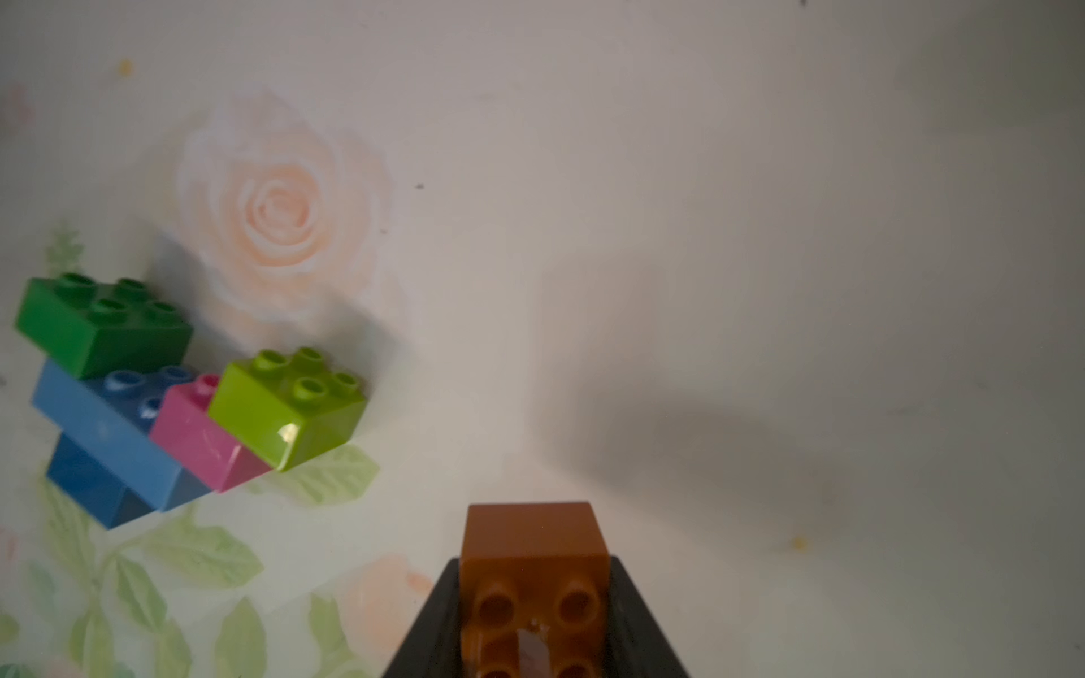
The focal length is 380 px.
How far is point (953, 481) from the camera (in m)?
0.120
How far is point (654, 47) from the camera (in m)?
0.126
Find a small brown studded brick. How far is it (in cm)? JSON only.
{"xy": [532, 546], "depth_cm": 8.1}
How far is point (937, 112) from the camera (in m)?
0.113
